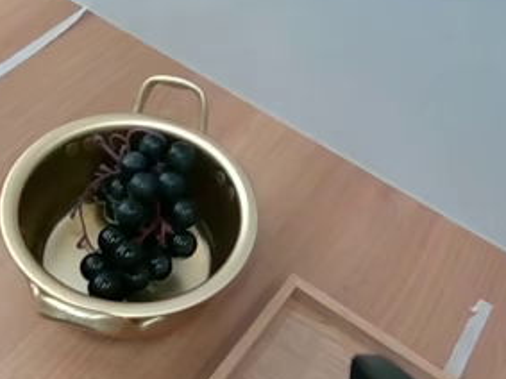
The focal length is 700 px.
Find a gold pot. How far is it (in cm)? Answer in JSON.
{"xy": [43, 183], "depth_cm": 48.2}
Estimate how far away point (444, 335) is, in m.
0.509
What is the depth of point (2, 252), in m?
0.497
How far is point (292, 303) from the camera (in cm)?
49.5
